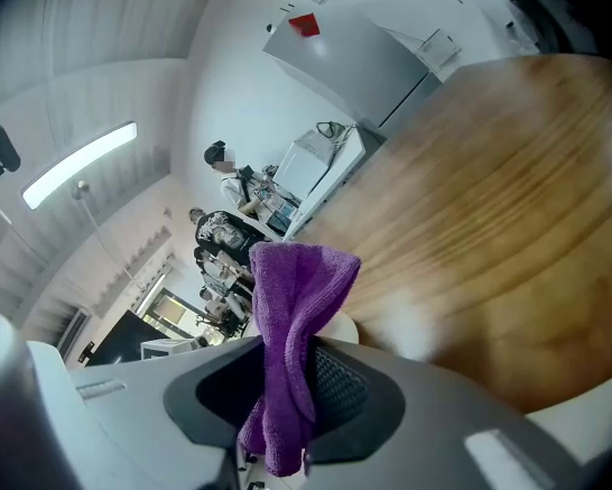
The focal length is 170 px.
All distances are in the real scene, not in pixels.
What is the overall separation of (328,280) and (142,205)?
382.6 centimetres

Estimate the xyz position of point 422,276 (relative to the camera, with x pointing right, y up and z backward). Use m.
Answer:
(0.118, -0.030, -0.154)

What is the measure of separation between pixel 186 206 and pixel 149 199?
0.753 m

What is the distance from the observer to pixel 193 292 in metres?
4.157

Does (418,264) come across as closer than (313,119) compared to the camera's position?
Yes

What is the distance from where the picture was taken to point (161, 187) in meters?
2.521

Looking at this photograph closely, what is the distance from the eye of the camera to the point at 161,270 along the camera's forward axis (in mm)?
3878

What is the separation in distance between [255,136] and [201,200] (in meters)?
1.596

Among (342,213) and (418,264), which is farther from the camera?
(342,213)

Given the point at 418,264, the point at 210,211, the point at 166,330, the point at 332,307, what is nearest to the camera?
the point at 332,307

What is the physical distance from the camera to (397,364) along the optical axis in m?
0.065

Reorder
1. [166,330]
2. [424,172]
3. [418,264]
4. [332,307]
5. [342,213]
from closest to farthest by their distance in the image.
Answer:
[332,307], [418,264], [424,172], [342,213], [166,330]

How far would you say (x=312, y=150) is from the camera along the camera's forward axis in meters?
0.972

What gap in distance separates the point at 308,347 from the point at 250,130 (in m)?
2.277

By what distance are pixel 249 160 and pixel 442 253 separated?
2.335 m

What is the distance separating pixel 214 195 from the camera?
2509mm

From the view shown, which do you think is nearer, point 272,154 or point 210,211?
point 272,154

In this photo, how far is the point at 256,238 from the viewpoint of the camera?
1.874 metres

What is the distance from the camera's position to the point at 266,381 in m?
0.077

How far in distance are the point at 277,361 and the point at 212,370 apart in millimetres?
37

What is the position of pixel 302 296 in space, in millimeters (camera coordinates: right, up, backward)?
(-2, -31, -100)

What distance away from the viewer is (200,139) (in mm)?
1911

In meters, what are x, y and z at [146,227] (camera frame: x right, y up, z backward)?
(-3.381, 0.440, -2.731)
